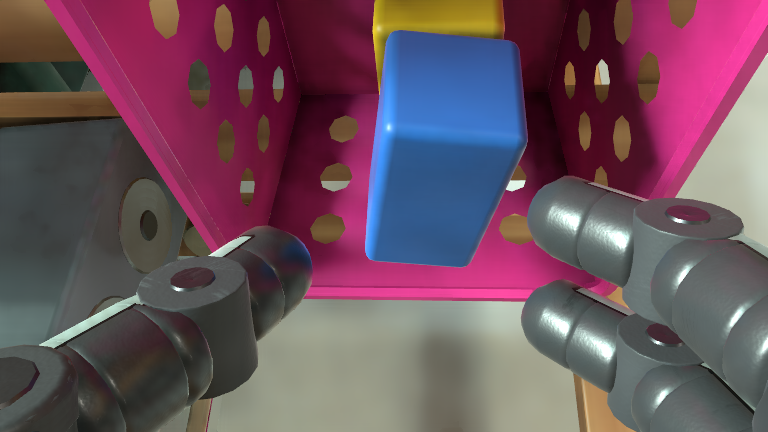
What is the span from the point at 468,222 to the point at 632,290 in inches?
2.09

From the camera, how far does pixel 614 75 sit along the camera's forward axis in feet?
0.572

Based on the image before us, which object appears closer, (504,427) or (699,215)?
(699,215)

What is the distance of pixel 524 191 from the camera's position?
227 mm

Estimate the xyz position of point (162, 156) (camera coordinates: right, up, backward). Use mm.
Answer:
(-53, 14, -148)

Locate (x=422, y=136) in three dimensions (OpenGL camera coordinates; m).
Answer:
(0.008, 0.016, -0.123)

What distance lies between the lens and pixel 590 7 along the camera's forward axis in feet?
0.611

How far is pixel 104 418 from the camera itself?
0.084 m

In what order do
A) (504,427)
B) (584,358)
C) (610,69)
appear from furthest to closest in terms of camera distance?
(504,427) → (610,69) → (584,358)

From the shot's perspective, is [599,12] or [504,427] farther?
[504,427]

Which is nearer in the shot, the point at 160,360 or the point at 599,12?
the point at 160,360

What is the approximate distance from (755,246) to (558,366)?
42.3 centimetres

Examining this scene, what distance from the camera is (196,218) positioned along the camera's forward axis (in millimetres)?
173

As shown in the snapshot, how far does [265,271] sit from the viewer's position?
0.114 m

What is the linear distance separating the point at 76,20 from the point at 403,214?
0.079m

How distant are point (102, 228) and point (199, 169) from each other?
103mm

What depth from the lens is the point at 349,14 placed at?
21.2 centimetres

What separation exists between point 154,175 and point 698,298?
0.255 metres

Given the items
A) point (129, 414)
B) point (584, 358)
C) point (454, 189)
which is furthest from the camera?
point (454, 189)

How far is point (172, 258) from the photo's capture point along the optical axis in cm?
30.2

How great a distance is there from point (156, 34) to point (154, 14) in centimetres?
9.2

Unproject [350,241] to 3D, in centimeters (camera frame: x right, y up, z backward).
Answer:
(-1.2, -0.9, -22.4)

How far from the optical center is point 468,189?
0.138m
